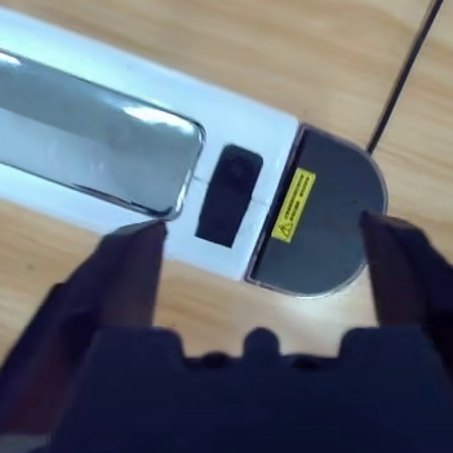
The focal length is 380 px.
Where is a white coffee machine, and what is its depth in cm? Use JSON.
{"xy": [50, 133], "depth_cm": 17.6}
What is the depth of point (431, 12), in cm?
37.6
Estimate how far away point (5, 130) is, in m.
0.176
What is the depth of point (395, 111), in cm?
39.0
